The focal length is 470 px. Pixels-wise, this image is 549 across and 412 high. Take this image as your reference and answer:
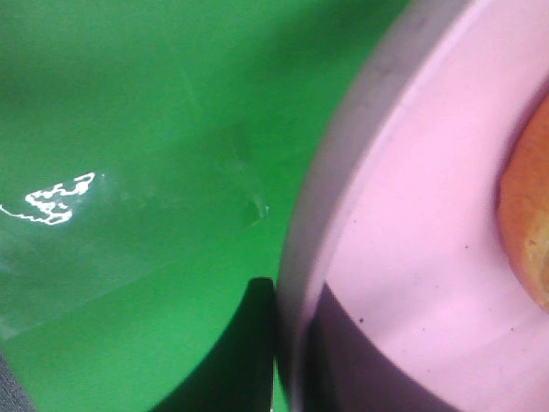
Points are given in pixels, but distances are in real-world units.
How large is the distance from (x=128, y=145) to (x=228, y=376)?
0.458ft

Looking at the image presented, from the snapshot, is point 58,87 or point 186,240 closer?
point 58,87

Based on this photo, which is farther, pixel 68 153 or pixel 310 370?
pixel 68 153

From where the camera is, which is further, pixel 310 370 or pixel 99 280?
pixel 99 280

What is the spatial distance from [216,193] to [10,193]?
0.08 meters

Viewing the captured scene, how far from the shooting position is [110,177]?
0.636ft

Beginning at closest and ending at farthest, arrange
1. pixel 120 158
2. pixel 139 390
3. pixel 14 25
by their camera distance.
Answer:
pixel 14 25 → pixel 120 158 → pixel 139 390

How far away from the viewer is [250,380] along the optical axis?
0.238ft

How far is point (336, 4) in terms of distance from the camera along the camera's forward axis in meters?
0.21

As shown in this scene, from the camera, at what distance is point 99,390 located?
242mm

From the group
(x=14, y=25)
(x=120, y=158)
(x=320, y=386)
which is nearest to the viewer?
(x=320, y=386)

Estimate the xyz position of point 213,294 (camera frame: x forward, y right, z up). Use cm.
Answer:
(25.2, -3.2, -4.7)

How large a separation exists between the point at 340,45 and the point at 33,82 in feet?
0.45

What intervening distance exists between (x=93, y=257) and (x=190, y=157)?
0.198 feet

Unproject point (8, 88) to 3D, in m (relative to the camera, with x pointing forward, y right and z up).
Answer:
(0.163, -0.092, 0.041)

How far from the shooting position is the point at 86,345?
8.88 inches

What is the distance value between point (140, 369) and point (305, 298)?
188 millimetres

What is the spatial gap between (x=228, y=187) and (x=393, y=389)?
0.534ft

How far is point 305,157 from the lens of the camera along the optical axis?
9.58 inches

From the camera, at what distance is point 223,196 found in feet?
0.74

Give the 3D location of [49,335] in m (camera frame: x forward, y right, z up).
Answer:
(0.215, -0.101, -0.058)

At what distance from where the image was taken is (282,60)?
21.0 cm

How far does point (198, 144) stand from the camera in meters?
0.21
